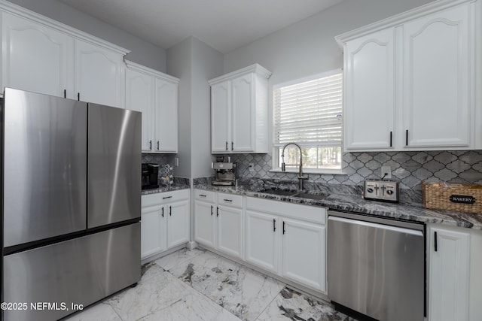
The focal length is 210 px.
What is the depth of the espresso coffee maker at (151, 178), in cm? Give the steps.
Opposite edges: (150, 163), (150, 188)
True size ≈ 34.3 cm
Apparent size = 188 - 163 = 25 px
Distance from the camera = focal length * true size / apparent size = 210 * 34.3 / 25 = 288.1 cm
